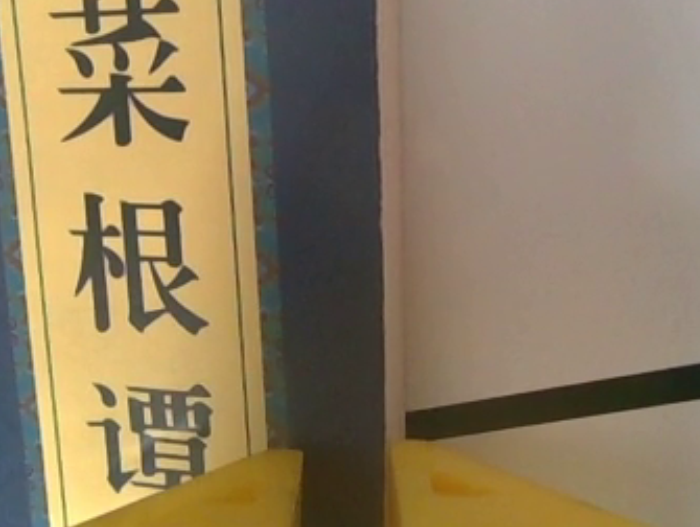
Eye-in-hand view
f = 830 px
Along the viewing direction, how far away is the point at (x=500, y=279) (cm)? 9.3
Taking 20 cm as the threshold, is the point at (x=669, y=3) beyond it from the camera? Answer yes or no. No
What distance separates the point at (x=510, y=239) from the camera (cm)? 9.2
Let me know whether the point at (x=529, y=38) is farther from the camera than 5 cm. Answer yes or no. Yes
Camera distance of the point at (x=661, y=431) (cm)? 9.3
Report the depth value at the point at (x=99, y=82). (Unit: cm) 8.8
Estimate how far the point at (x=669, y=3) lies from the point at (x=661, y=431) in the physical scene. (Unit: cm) 4.6
